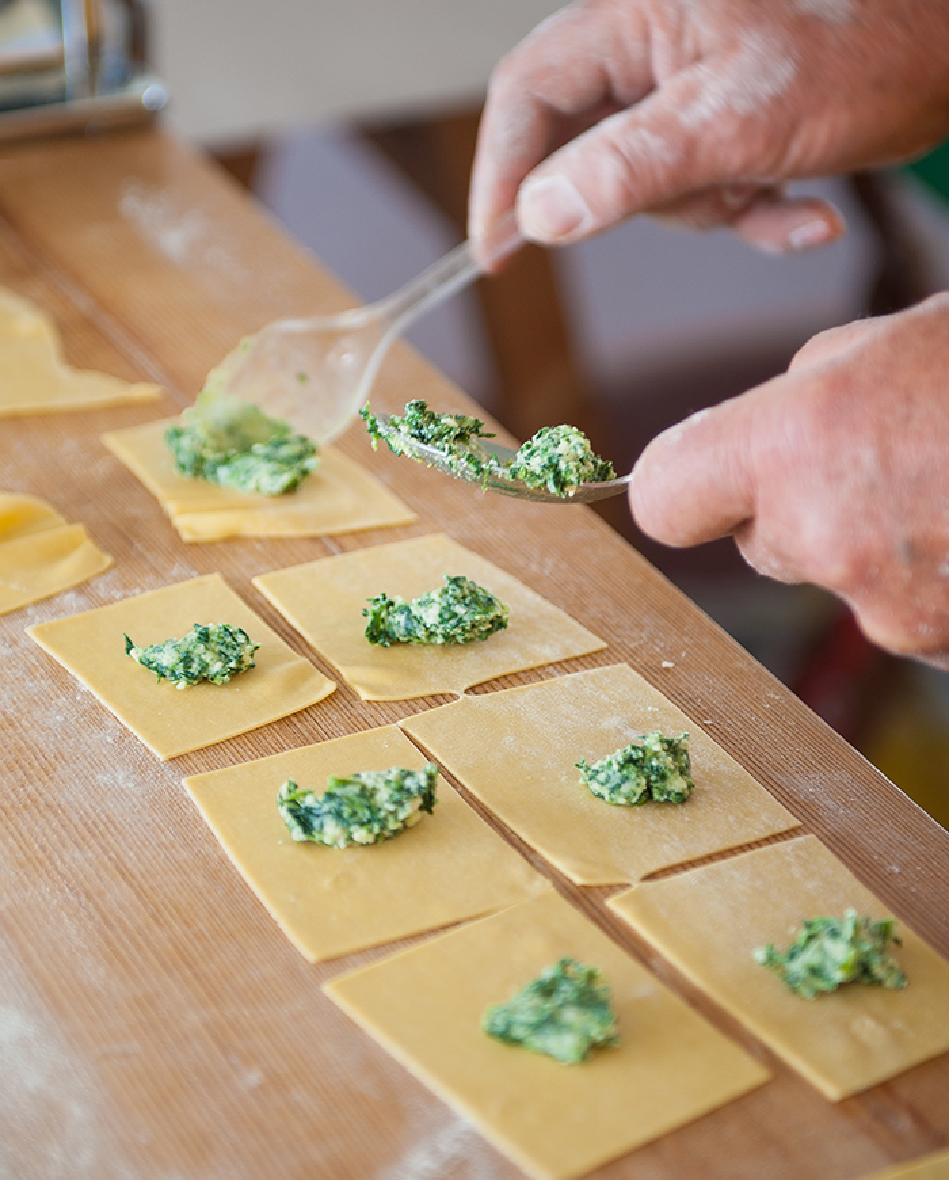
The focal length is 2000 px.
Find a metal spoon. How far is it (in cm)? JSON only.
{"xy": [343, 345], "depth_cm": 57.3}
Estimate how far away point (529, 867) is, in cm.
44.0
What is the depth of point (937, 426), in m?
0.410
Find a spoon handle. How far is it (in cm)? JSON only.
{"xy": [448, 276], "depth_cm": 57.8}
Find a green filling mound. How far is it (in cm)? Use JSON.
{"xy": [476, 463], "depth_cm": 46.3}
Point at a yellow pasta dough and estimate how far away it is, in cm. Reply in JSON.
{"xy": [555, 795], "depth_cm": 45.5}
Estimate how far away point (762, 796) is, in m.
0.459
